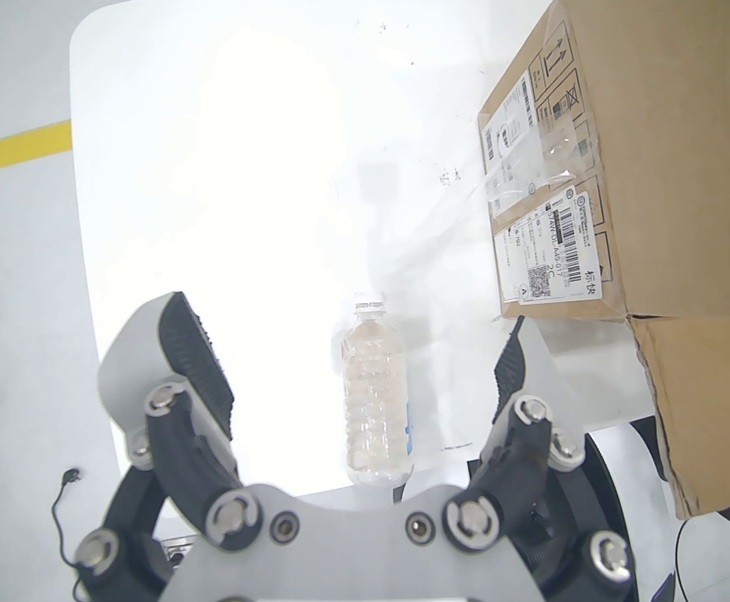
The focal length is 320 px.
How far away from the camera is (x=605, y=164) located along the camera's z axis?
0.197 meters

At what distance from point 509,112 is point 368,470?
355 mm

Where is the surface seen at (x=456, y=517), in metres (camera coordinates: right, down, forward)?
(0.017, 0.041, 0.058)

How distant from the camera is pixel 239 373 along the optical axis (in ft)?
1.093

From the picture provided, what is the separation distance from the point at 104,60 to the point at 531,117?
46.2cm

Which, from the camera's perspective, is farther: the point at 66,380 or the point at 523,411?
the point at 66,380

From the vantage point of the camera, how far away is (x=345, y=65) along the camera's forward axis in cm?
35.5

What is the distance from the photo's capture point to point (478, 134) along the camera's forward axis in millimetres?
365

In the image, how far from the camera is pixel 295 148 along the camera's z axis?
0.347m

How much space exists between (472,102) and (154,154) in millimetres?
363

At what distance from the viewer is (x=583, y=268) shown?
22.8 cm

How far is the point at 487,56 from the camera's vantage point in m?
0.369

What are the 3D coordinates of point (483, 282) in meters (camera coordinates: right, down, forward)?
(0.133, -0.021, 0.360)

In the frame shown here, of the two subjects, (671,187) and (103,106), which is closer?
(671,187)

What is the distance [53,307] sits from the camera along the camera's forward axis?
0.321 meters

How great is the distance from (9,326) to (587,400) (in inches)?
26.04
